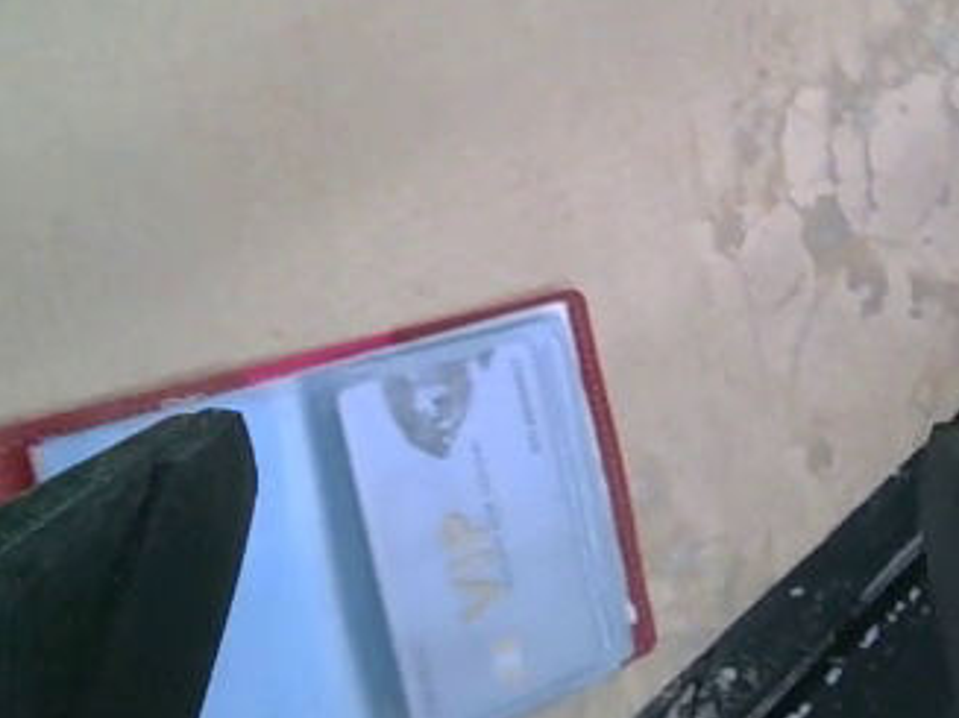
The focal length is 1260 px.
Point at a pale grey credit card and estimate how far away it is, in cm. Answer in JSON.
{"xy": [470, 429], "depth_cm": 31.4}
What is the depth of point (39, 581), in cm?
9.6
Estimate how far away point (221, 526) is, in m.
0.14
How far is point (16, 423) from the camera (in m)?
0.26
